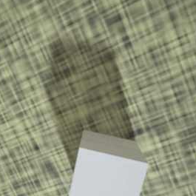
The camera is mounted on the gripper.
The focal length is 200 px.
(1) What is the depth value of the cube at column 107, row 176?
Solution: approximately 6 inches
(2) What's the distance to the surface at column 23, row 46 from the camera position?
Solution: approximately 8 inches
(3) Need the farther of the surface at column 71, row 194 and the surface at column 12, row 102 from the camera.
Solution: the surface at column 12, row 102
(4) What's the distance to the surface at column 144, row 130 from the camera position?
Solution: approximately 8 inches
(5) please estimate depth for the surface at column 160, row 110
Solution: approximately 8 inches
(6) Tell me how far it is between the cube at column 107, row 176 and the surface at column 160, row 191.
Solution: approximately 4 inches
